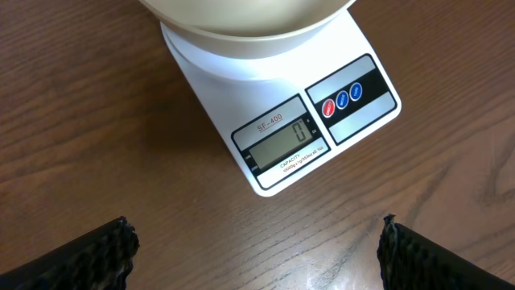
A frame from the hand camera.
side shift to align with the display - 3 centimetres right
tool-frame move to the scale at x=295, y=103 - 3 centimetres right / 1 centimetre up / 14 centimetres forward
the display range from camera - 22 centimetres
